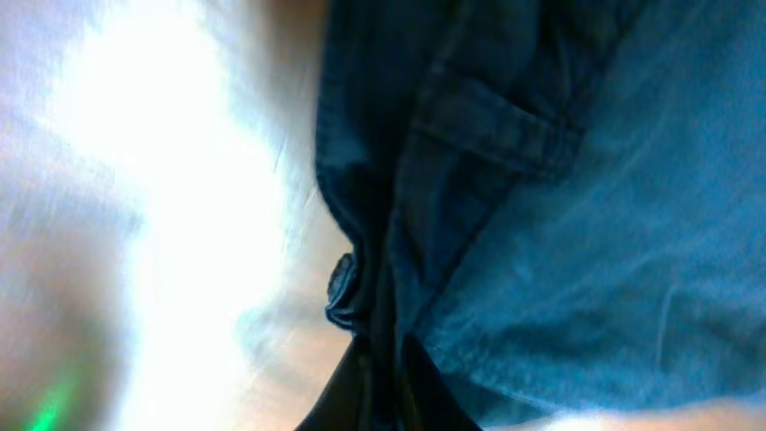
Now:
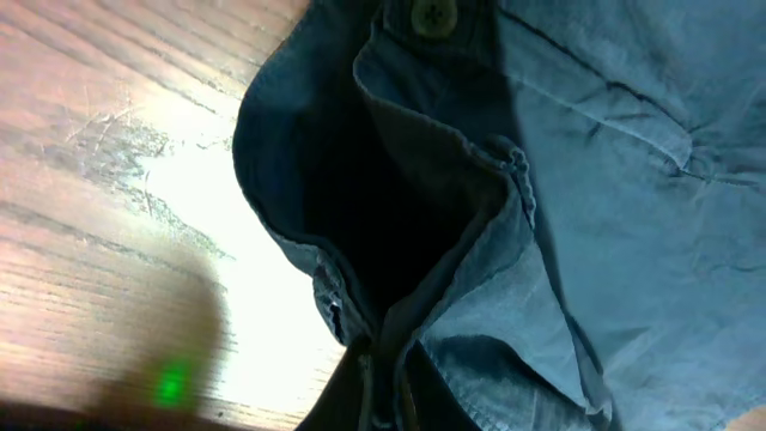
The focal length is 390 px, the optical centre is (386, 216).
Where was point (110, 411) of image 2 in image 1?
out of view
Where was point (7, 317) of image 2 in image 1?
out of view
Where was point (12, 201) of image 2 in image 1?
out of view
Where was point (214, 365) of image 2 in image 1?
out of view
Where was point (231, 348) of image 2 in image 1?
[122, 424]
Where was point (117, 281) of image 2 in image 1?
out of view
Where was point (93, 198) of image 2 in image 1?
out of view
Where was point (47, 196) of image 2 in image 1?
out of view
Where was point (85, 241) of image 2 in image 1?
out of view
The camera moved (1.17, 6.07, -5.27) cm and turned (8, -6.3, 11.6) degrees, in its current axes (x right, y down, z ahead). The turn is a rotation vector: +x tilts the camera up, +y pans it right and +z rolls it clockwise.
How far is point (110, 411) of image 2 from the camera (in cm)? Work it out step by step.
Match in image 1: out of view, so can't triangulate
Depth by eye ≈ 22.1 cm
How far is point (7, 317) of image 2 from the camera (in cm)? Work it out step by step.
Match in image 1: out of view, so can't triangulate
Depth by eye ≈ 18.3 cm
